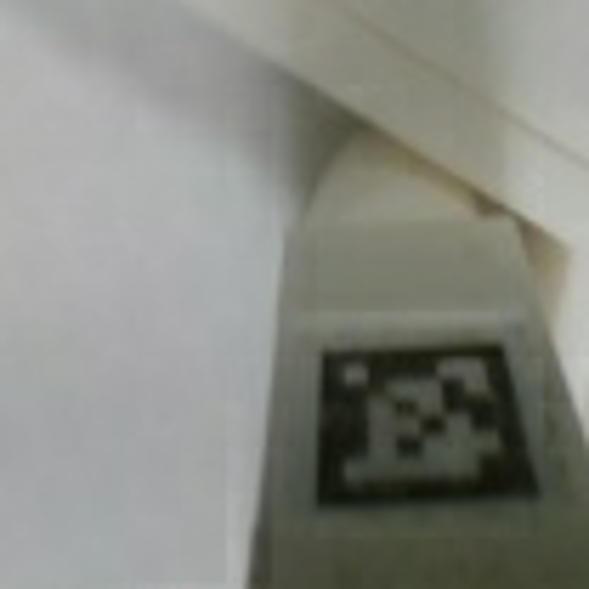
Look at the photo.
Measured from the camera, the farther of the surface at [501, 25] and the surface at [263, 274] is the surface at [263, 274].
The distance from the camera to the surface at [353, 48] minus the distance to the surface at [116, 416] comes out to -3.3 cm.
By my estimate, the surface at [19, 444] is 15.8 cm from the camera.
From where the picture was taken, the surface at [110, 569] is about 15.8 cm away.
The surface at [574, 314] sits 11.2 cm from the camera.
